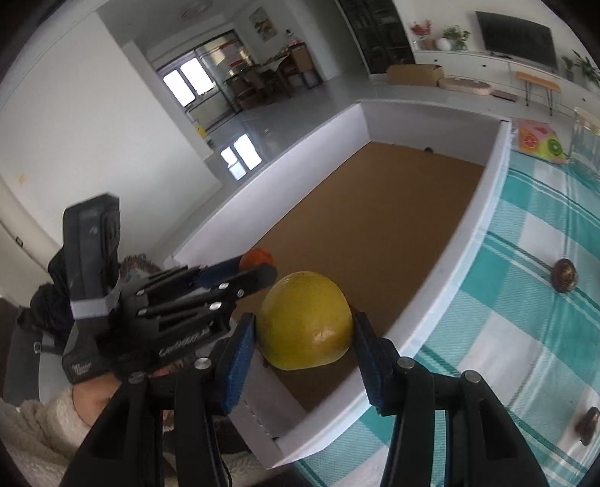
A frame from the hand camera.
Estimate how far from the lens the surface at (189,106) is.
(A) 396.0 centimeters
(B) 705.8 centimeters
(A)
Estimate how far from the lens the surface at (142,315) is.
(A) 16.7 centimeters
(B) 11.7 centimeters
(B)
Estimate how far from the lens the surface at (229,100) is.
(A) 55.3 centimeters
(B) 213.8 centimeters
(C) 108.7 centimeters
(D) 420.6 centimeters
(D)
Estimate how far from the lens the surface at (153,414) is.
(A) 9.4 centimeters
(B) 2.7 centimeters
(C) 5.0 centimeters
(C)
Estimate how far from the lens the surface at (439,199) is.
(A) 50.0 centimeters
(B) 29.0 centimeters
(B)
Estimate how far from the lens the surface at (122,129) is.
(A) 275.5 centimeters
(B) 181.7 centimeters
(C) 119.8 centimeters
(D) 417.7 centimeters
(C)
